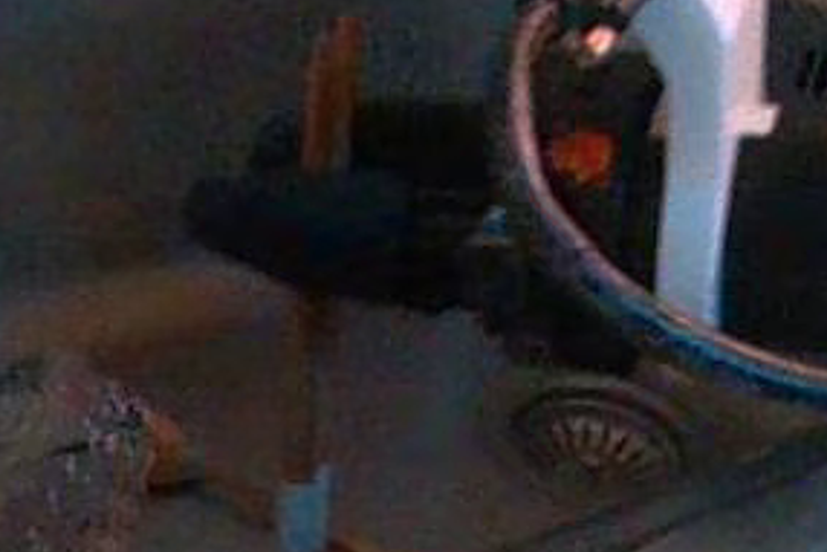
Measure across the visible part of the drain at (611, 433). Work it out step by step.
True size: about 8.3 cm
Endpoints: (513, 441), (681, 428)
Apparent size = sqrt((681 - 513)^2 + (441 - 428)^2) = 169 px
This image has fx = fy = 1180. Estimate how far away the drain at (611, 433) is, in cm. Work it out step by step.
Distance = focal length * true size / apparent size = 1180 * 8.3 / 169 = 58.0 cm
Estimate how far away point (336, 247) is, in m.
0.230
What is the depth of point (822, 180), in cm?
20.2
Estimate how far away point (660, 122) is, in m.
0.199
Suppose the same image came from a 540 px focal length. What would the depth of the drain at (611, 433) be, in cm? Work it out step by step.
Distance = focal length * true size / apparent size = 540 * 8.3 / 169 = 26.5 cm
